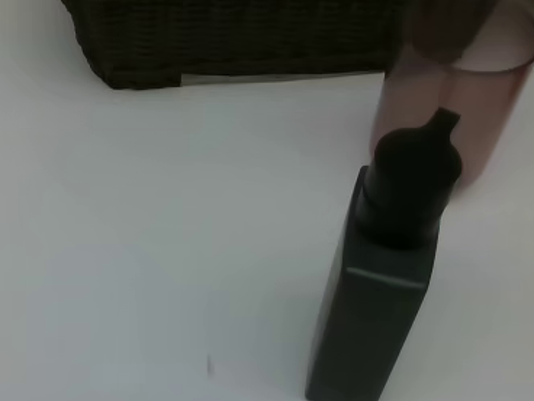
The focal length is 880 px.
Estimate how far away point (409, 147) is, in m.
0.318
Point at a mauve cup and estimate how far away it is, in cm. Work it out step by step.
Position in the image: (470, 45)
Edge pixels: (396, 58), (514, 101)
Apparent size = √((514 − 396)² + (101 − 58)²) = 126 px
Actual size ≈ 6.2 cm
Distance from the camera = focal length × actual size / apparent size = 880 × 6.2 / 126 = 43.3 cm
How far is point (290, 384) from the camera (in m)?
0.419
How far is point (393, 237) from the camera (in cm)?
32.9
